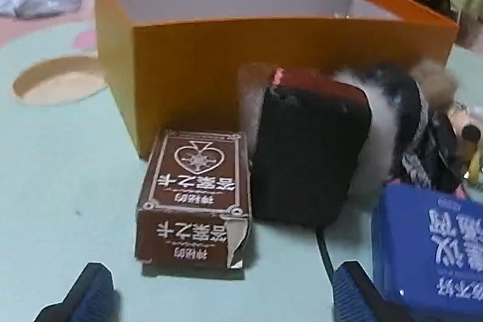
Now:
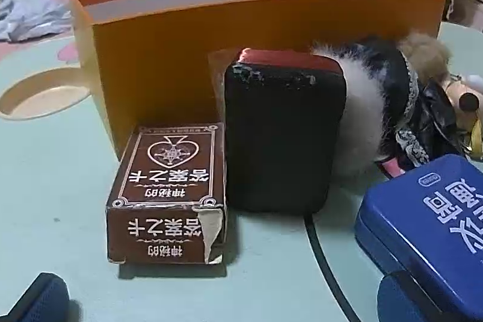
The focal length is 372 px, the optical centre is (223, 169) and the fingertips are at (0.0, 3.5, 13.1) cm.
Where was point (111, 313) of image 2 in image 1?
[136, 309]
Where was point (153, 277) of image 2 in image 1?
[175, 276]
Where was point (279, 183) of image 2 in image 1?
[299, 198]
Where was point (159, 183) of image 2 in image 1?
[187, 188]
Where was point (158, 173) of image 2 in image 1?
[187, 178]
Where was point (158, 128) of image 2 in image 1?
[184, 132]
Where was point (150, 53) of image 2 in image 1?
[181, 59]
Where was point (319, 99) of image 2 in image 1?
[347, 127]
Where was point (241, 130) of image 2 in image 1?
[271, 148]
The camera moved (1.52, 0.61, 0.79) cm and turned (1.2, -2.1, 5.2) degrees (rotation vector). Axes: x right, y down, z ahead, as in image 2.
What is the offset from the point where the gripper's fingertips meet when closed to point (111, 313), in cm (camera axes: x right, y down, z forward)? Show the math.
Same point in image 1: (136, 309)
Lens distortion: too large to triangulate
Depth by eye ≈ 11.1 cm
Right of the camera ≈ -3.7 cm
Down from the camera ≈ 4.7 cm
From the fingertips = (right, down, depth) - fingertips = (-3.7, 4.7, 11.1) - (0.0, 3.5, 13.1) = (-3.7, 1.2, -2.0) cm
Would the fingertips close on that exact spot? maybe
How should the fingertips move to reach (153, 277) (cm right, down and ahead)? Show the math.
Same point in image 1: (175, 276)
Lens distortion: small
With the camera's turn undone = (175, 276) rotated by (-1.2, 2.1, -5.2) degrees = (199, 287)
Shift in x = 199 - 153 = 46 px
Pixels from centre = 199 - 223 = -24 px
Depth = (focal length · move right - pixels from centre · move ahead) / shift = (372 · 1.52 - (-24) · 0.79) / 46 = (565.44 - (-18.96)) / 46 = 584.4 / 46 = 12.7 cm
Right of the camera ≈ -2.5 cm
Down from the camera ≈ 3.9 cm
From the fingertips = (right, down, depth) - fingertips = (-2.5, 3.9, 12.7) - (0.0, 3.5, 13.1) = (-2.5, 0.4, -0.4) cm
Would the fingertips close on that exact spot? maybe
